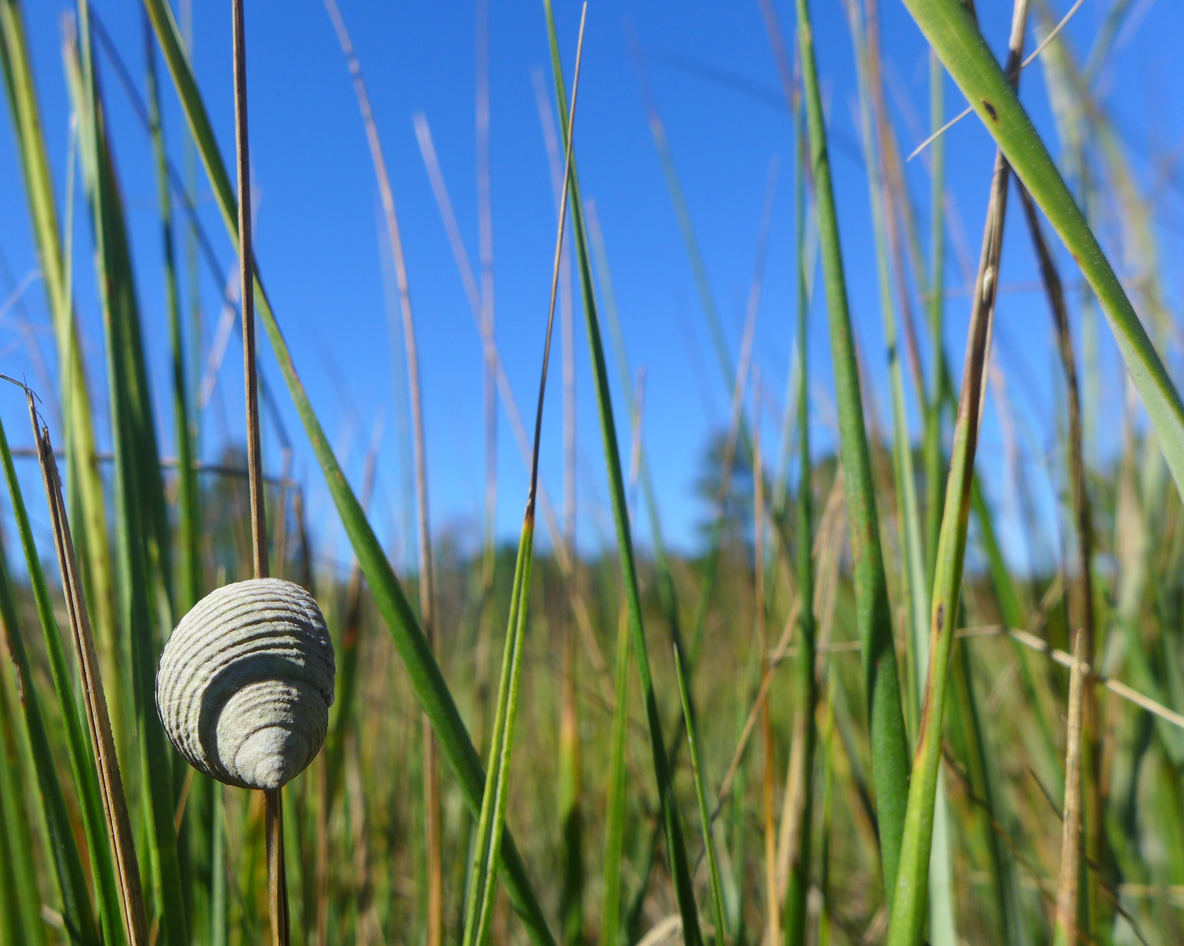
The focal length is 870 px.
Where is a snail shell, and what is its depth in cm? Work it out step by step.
Pixel: (249, 682)
Edge pixels: (232, 784), (265, 578)
Apparent size = √((265 − 232)² + (784 − 578)²) = 209 px
Real size ≈ 2.1 cm
Depth = focal length × real size ÷ apparent size = 870 × 2.1 ÷ 209 = 8.7 cm
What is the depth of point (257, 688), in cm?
8.8
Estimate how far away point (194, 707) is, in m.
0.088
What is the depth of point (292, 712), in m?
0.087
